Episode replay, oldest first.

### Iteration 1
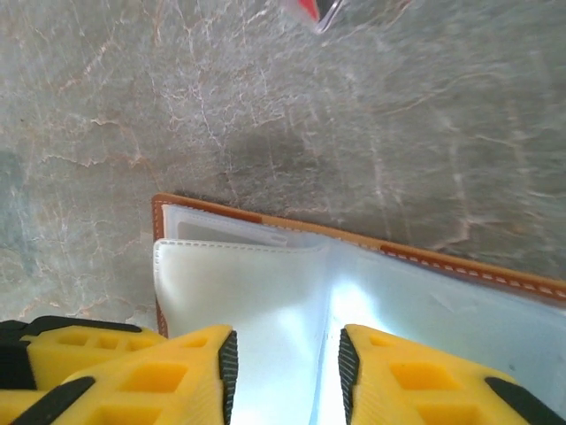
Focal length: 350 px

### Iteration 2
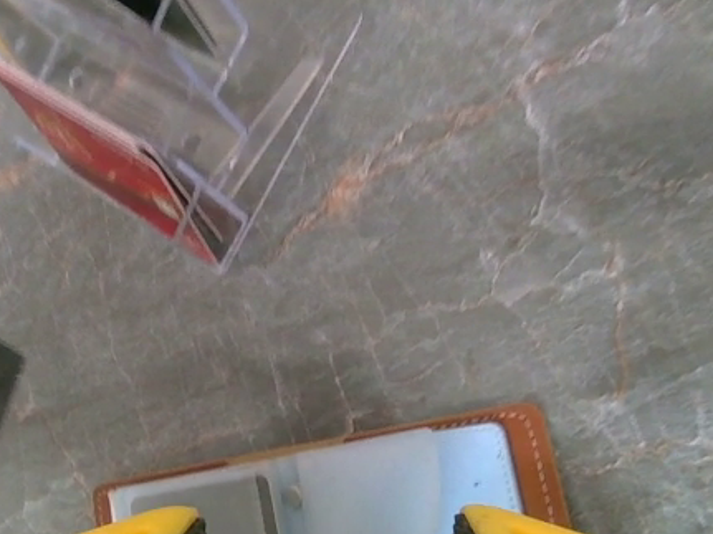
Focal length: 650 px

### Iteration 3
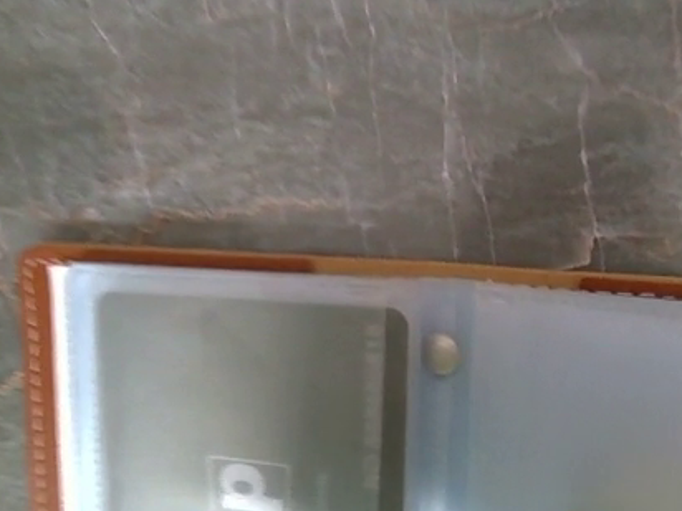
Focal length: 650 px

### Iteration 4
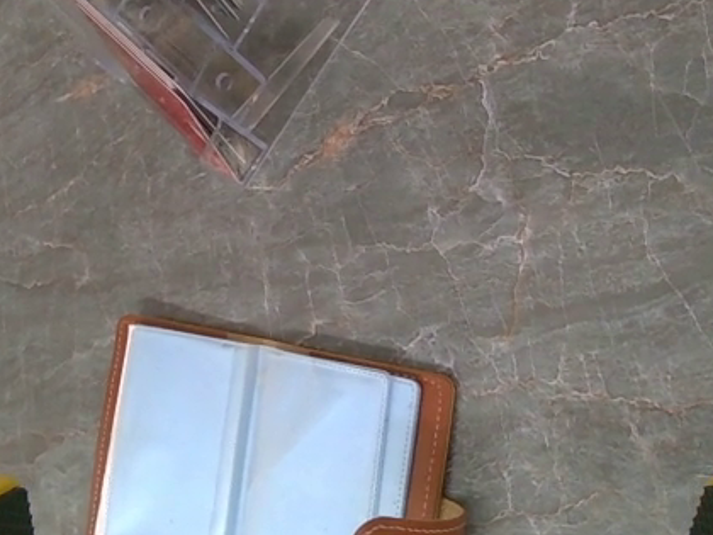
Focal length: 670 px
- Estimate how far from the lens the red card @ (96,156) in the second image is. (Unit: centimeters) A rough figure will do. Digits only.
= 21
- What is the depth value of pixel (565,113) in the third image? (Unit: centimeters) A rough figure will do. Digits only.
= 10
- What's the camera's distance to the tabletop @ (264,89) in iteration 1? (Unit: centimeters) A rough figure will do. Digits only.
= 12
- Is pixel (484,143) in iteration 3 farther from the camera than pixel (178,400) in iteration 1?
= Yes
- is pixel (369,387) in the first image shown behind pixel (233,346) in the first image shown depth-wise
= No
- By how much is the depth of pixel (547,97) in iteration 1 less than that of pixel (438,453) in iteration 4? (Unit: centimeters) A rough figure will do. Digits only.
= 15
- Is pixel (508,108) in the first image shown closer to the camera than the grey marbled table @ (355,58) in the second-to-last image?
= Yes
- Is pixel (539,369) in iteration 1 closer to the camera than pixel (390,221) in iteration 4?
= Yes
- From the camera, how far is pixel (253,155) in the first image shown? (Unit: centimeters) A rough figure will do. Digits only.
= 13
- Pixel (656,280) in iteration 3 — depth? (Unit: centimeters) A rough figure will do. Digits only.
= 10
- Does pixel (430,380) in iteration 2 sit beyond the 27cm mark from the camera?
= No
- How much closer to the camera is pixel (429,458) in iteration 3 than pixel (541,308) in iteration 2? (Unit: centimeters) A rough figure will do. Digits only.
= 8
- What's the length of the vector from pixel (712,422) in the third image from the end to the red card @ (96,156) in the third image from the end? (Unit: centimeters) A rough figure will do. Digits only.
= 20
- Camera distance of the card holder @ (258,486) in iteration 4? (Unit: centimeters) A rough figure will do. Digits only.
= 25
